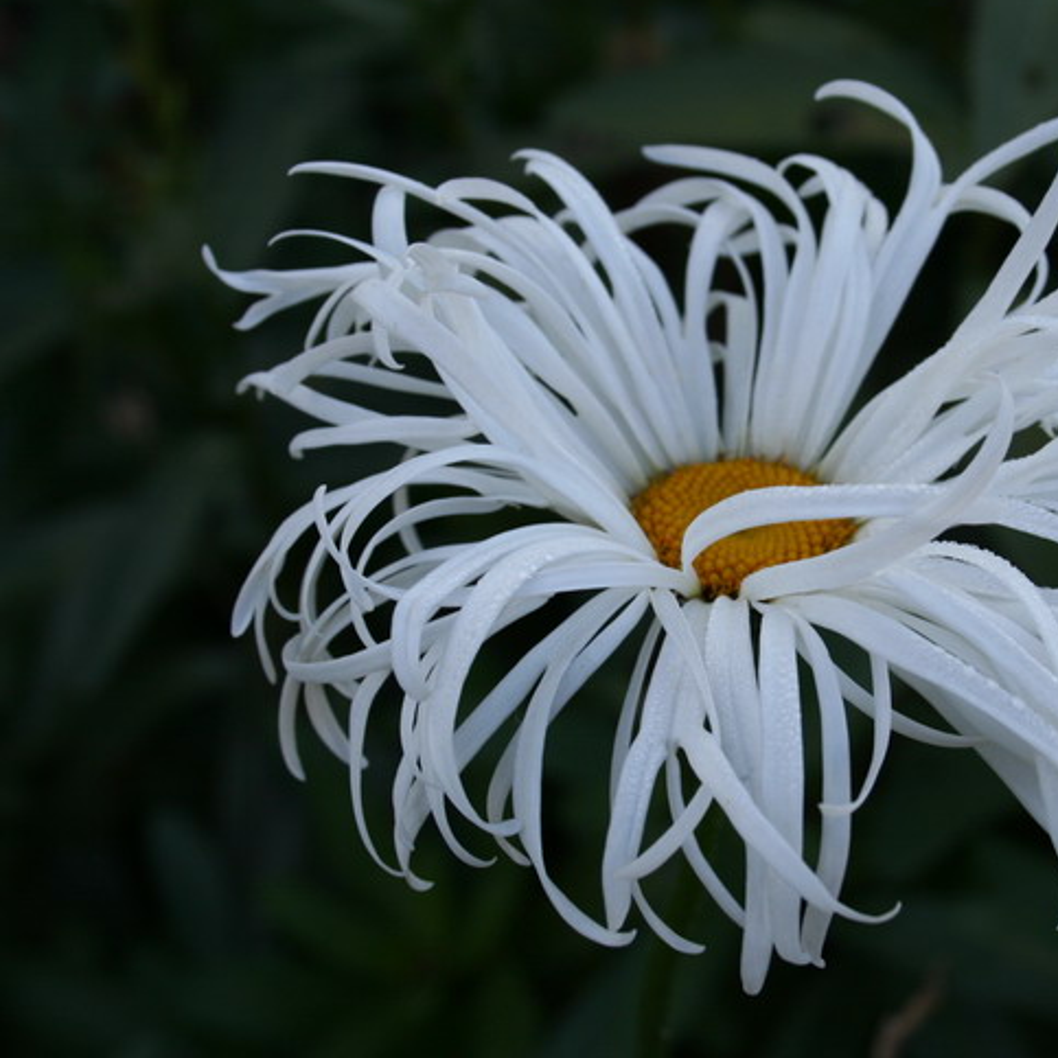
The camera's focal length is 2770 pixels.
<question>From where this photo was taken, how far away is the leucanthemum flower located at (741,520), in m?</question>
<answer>0.256 m.</answer>
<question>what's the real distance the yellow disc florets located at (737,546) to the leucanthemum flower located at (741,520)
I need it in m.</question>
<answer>0.017 m.</answer>
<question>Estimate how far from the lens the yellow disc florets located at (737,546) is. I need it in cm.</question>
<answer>27.2 cm.</answer>
